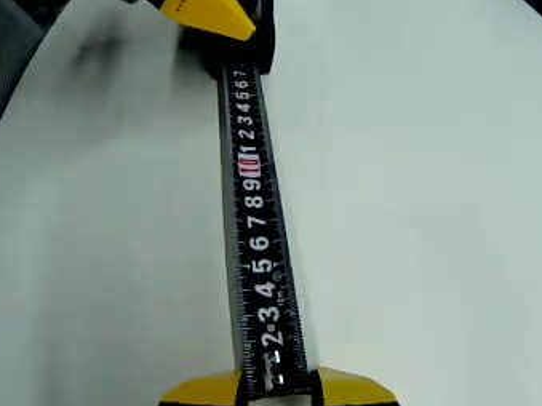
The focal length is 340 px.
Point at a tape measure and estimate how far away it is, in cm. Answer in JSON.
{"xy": [267, 323], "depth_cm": 12.2}
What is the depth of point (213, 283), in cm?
14.3
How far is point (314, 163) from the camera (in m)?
0.170
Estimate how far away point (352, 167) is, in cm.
16.9
